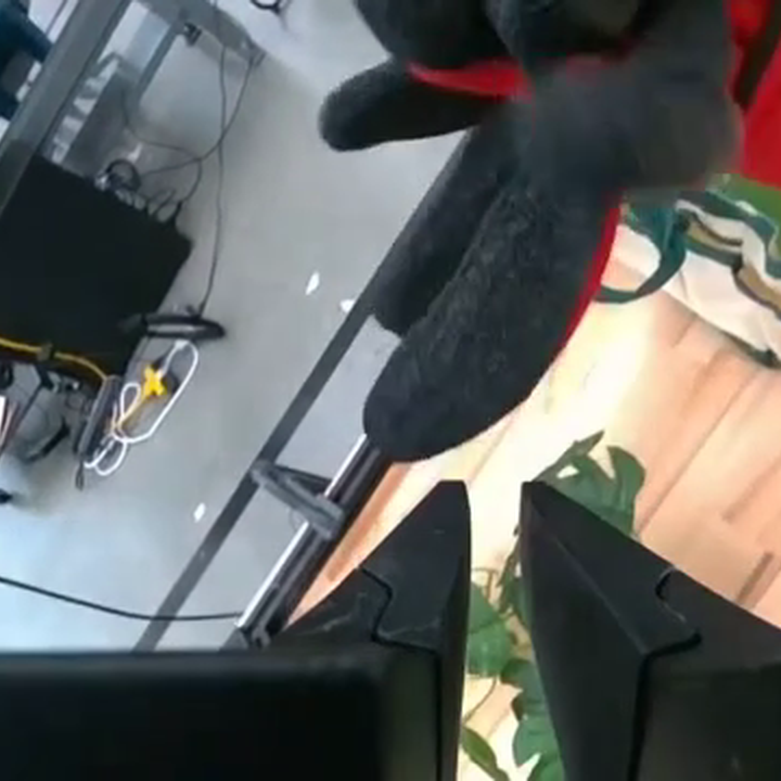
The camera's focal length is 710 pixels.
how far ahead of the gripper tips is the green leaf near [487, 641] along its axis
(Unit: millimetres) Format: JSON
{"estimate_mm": 174}
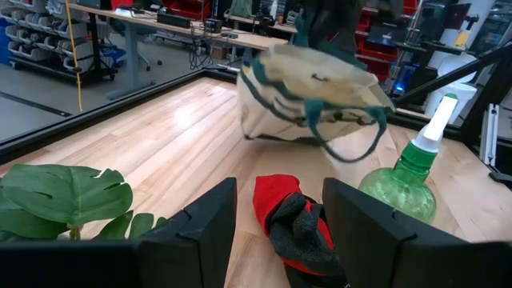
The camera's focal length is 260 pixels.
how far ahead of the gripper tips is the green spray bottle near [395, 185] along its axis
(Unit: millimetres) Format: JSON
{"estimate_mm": 162}
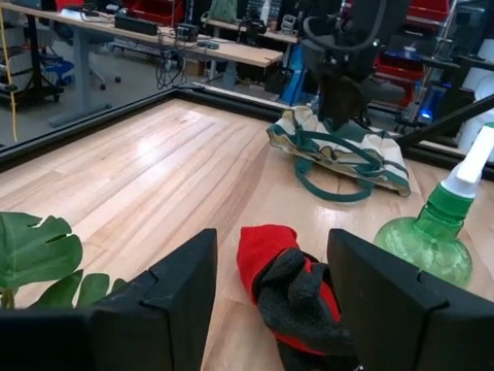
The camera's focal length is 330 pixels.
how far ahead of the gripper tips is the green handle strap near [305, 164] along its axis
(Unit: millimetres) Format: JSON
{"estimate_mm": 419}
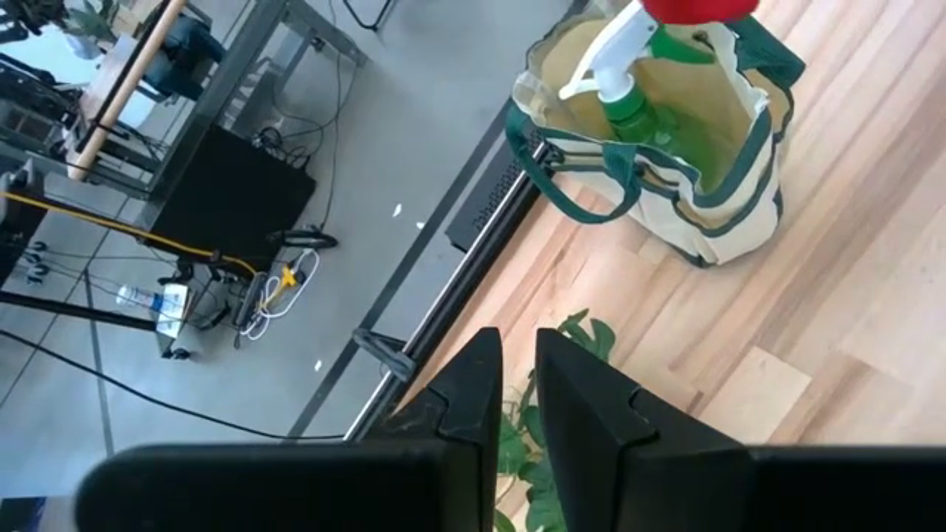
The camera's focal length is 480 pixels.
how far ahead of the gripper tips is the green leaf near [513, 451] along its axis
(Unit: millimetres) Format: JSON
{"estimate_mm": 170}
